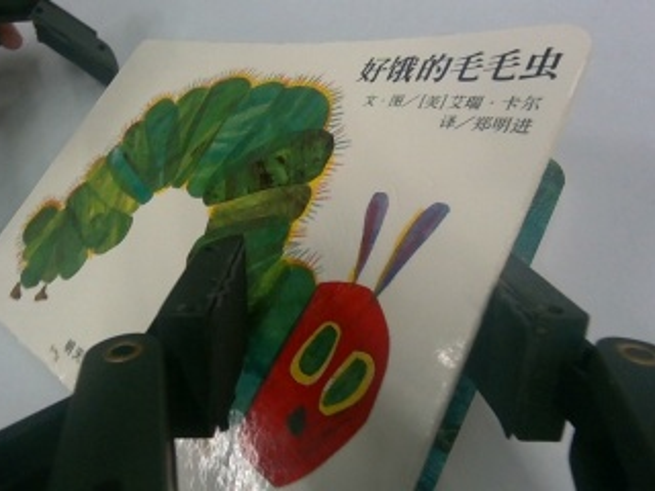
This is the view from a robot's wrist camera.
Prompt: What's nearer the camera in this picture, the spot at [383, 281] or the spot at [125, 174]?
Response: the spot at [383, 281]

Prompt: quick check: the spot at [553, 86] or the spot at [316, 121] closer to cam?
Response: the spot at [553, 86]

Prompt: How far is the picture book located at [287, 254] from me, looking through this camera? A rough figure will do.
Response: 99mm

Prompt: For this image, determine the depth of the spot at [326, 154]. A rough figure will do.
Response: 109mm

